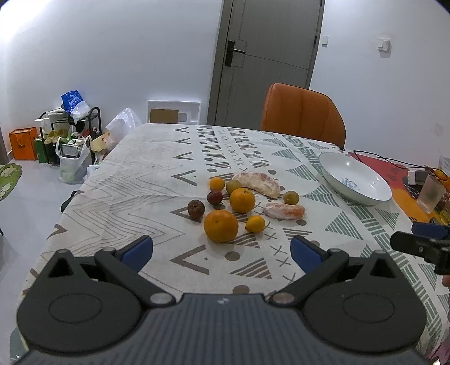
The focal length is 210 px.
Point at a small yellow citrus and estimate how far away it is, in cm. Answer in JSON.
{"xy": [255, 225], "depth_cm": 28.0}
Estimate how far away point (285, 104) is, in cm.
84.1
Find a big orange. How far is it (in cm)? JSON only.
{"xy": [221, 226], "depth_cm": 24.9}
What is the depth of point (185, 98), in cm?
165.4
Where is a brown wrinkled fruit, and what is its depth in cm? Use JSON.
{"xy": [196, 208], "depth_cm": 28.7}
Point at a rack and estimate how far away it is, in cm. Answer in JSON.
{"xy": [94, 113], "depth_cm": 154.4}
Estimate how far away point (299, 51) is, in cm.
148.3
